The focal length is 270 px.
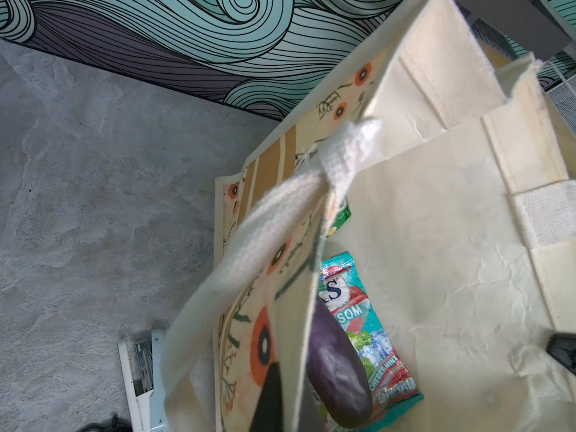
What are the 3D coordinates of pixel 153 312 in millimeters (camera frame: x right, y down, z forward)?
(-184, 123, 360)

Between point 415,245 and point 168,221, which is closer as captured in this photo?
point 415,245

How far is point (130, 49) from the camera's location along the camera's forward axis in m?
0.489

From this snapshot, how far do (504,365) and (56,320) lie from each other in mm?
470

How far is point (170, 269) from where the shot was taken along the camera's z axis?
0.392 meters

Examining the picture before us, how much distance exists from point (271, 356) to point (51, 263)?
385 mm

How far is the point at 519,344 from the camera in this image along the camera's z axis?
0.738 ft

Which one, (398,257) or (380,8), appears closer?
(398,257)

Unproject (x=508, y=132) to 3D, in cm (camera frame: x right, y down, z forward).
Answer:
(16.0, -5.7, 19.9)

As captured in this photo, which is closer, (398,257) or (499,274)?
(499,274)

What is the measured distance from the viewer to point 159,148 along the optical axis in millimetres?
470

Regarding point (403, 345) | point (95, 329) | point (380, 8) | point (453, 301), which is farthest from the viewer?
point (380, 8)

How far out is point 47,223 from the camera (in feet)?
1.143

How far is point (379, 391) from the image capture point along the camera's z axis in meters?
0.270

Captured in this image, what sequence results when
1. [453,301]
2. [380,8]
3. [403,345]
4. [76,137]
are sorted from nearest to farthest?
[453,301], [403,345], [76,137], [380,8]

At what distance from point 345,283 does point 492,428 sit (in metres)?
0.161

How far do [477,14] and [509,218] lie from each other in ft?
0.951

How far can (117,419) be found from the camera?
0.296 metres

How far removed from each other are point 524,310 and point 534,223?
68 millimetres

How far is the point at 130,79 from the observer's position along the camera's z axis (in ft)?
1.639

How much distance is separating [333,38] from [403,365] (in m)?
0.537

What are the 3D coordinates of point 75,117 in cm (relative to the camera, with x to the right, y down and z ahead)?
(-34.2, -14.8, 42.6)

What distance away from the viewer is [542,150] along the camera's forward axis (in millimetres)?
198
